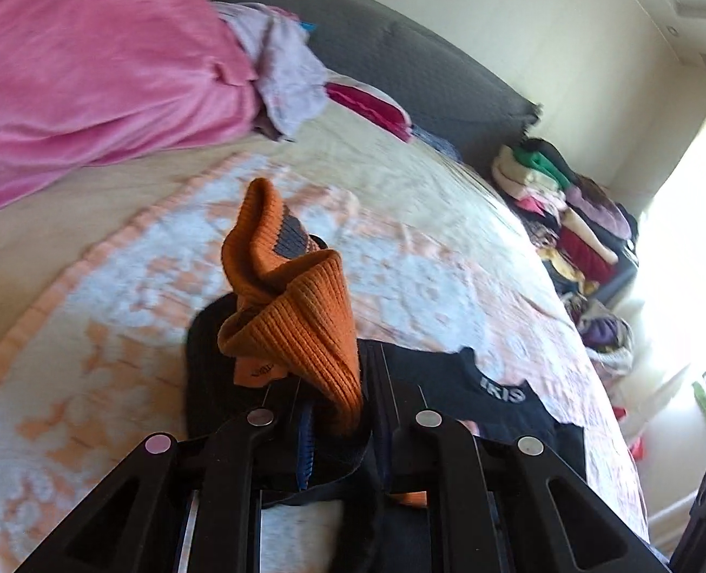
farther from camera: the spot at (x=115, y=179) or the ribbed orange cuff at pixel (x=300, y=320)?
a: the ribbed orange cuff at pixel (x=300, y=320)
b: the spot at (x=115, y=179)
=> b
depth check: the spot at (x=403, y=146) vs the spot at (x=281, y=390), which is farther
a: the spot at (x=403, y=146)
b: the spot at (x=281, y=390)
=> a
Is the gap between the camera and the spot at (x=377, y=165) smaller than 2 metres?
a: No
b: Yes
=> b
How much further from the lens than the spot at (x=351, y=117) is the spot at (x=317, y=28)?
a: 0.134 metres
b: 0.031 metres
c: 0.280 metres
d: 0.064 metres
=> c
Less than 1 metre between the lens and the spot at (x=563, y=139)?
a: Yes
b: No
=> b
